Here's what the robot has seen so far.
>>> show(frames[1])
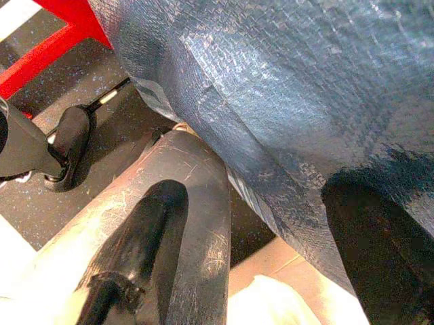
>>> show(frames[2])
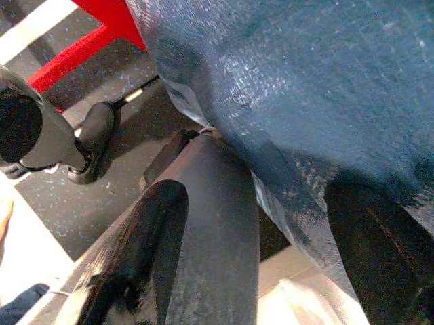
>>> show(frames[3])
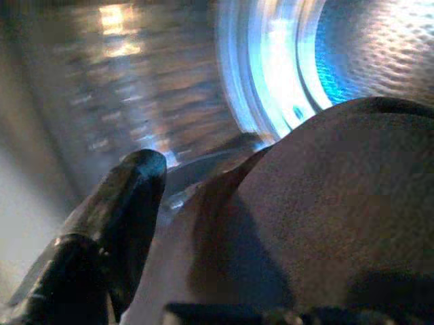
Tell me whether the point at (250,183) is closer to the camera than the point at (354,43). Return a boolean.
true
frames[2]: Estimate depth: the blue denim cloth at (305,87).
The camera is 8.9 cm from the blue denim cloth at (305,87).
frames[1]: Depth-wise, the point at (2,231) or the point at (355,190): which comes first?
The closer one is the point at (355,190).
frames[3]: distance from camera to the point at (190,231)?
That's 9.9 cm.
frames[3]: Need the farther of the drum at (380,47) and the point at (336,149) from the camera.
The drum at (380,47) is farther.
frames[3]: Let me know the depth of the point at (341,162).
7.2 cm, roughly.
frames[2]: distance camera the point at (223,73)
I'd estimate 12.5 cm.
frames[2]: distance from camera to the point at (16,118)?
That's 26.9 cm.
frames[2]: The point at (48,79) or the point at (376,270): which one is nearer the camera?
The point at (376,270) is nearer.
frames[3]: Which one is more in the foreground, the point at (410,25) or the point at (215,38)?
Going with the point at (410,25).
